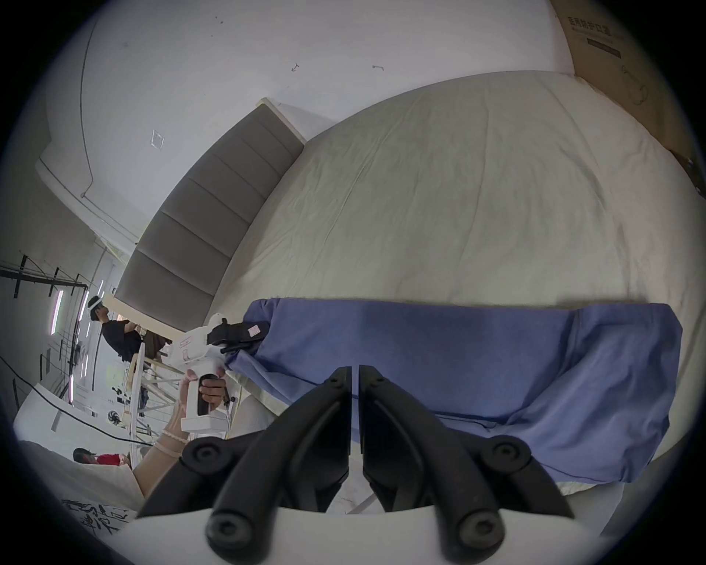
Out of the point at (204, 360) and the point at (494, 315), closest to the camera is the point at (494, 315).
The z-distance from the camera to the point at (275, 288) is 16.8 inches.
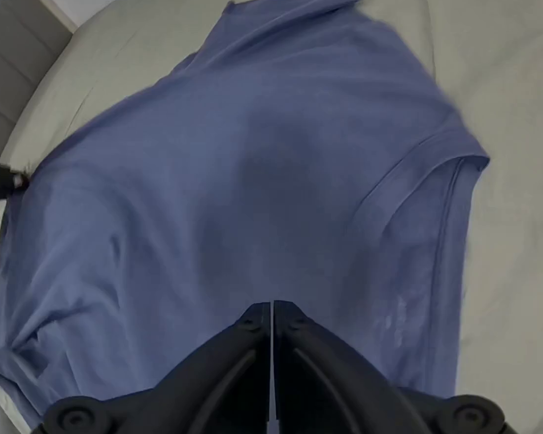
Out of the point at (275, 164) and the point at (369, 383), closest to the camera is the point at (369, 383).
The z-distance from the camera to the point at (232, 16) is 11.2 inches.
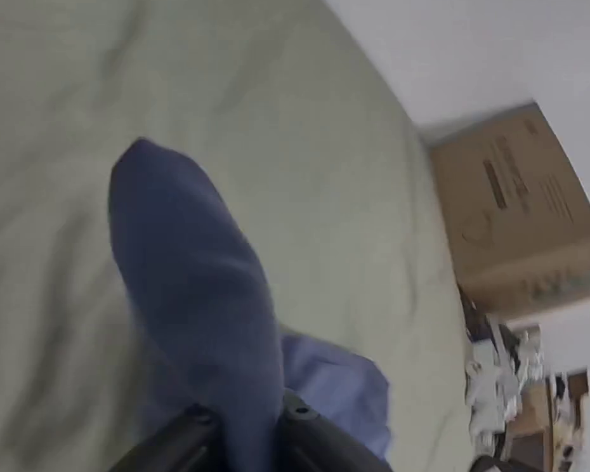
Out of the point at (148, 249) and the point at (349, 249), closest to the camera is the point at (148, 249).
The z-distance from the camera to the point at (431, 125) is 51.5 inches.
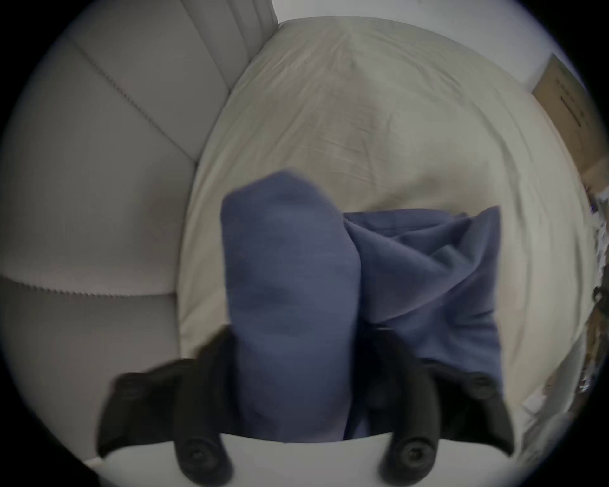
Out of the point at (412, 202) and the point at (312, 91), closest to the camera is the point at (412, 202).
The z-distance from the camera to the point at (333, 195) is 6.1 inches.
